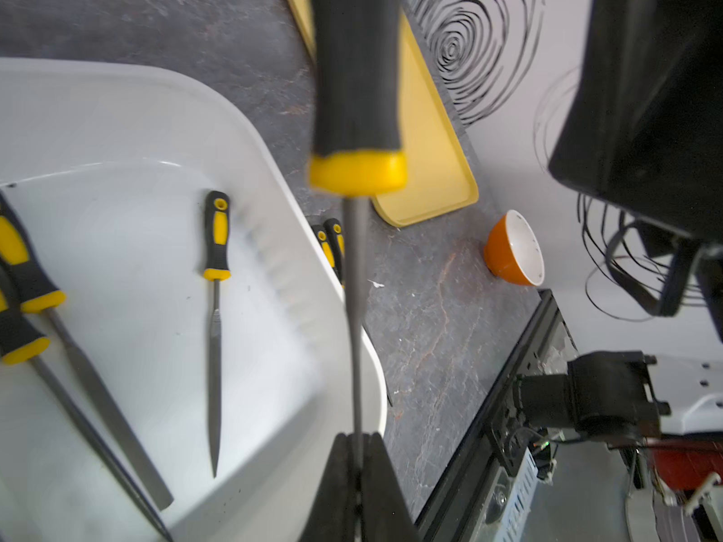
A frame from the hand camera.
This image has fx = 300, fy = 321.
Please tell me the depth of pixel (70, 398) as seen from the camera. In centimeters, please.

14.8 cm

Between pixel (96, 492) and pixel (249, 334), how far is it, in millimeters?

104 mm

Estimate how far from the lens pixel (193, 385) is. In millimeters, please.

185 mm

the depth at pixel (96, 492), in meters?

0.144 m

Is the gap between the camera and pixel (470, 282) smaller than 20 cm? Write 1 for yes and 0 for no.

0

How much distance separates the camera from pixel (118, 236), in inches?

7.1 in

